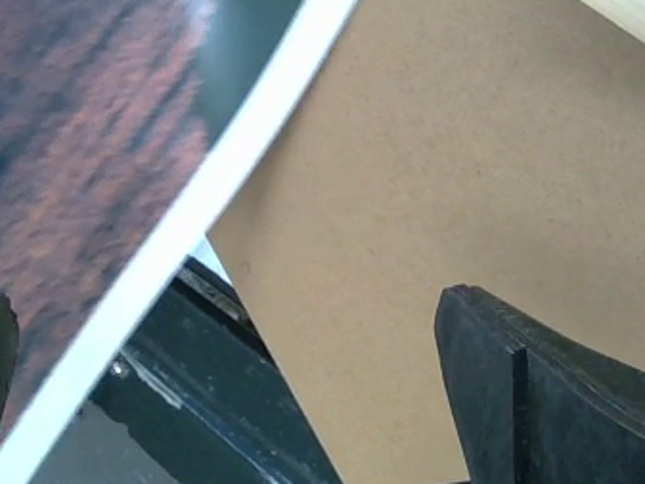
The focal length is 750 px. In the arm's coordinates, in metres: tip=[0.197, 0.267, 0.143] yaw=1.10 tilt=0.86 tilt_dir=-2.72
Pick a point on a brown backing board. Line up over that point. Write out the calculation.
Brown backing board: at (487, 134)
Where the gripper would land: (501, 157)
Offset right in the picture ≈ -0.005 m
Offset up in the picture ≈ 0.006 m
Picture right, in the arm's axes = (cos(yaw), sin(yaw)) = (cos(1.10), sin(1.10)) = (0.454, 0.891)
Picture up, in the arm's axes = (-sin(yaw), cos(yaw)) = (-0.891, 0.454)
Move = offset right * picture right + offset up * picture up = -0.005 * (0.454, 0.891) + 0.006 * (-0.891, 0.454) = (-0.008, -0.002) m
New position = tip + move = (0.197, 0.267) + (-0.008, -0.002) = (0.189, 0.265) m
Distance to move = sqrt((-0.008)^2 + (-0.002)^2) = 0.008 m
Already lined up (within 0.02 m)? 0.008 < 0.02, so yes
